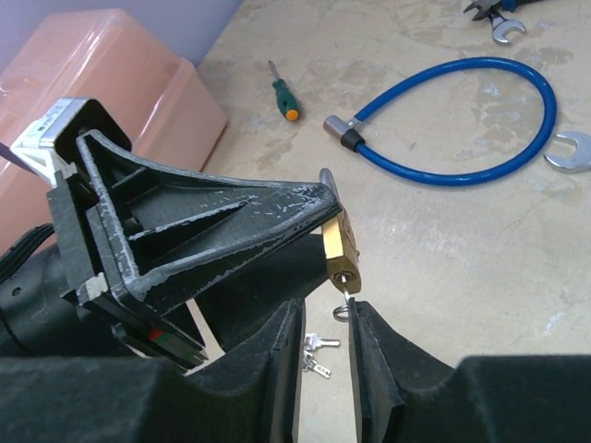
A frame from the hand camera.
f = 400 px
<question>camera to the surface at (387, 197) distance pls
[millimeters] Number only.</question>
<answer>445</answer>
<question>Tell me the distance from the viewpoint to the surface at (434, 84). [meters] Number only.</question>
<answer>0.48</answer>
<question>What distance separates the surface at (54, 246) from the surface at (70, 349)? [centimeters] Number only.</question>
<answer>4</answer>
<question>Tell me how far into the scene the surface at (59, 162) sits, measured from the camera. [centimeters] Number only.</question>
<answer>20</answer>
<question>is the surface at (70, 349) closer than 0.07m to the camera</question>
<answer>No</answer>
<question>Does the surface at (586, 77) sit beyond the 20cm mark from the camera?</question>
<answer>Yes</answer>
